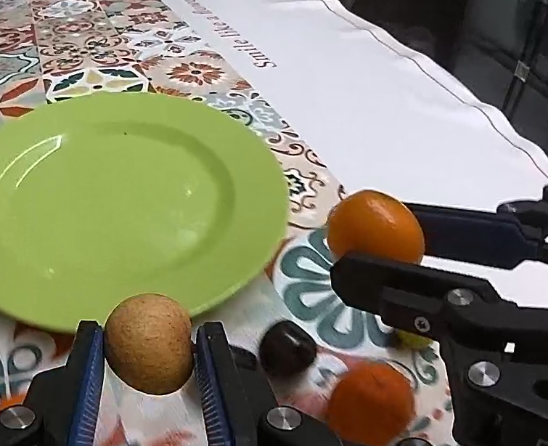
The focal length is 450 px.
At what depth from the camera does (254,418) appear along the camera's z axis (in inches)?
3.37

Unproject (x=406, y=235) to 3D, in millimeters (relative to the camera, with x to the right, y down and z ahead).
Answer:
(44, 4, 144)

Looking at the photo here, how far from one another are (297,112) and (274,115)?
24 millimetres

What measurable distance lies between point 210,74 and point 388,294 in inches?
14.04

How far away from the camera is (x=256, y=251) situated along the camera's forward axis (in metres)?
0.24

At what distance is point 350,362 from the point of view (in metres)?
0.23

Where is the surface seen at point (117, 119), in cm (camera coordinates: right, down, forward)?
(-11.7, -8.0, 31.9)

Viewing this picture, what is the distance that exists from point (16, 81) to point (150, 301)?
37.6cm

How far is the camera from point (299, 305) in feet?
0.81

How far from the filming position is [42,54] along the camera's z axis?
1.394 feet

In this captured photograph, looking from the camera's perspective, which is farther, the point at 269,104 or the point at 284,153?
the point at 269,104

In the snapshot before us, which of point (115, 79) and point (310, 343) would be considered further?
point (115, 79)

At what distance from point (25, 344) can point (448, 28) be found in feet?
5.40

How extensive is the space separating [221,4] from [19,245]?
1.708 feet

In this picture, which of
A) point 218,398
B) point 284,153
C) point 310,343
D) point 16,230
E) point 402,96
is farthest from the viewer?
point 402,96

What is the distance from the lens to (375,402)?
17.7 centimetres

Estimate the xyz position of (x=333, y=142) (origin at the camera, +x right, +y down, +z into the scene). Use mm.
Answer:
(52, -67, 372)

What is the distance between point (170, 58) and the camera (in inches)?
17.49

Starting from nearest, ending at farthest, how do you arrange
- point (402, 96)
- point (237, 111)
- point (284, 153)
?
1. point (284, 153)
2. point (237, 111)
3. point (402, 96)

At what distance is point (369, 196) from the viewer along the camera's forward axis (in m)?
0.15

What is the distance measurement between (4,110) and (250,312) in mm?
286

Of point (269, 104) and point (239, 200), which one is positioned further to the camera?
point (269, 104)

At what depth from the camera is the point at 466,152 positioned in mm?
412
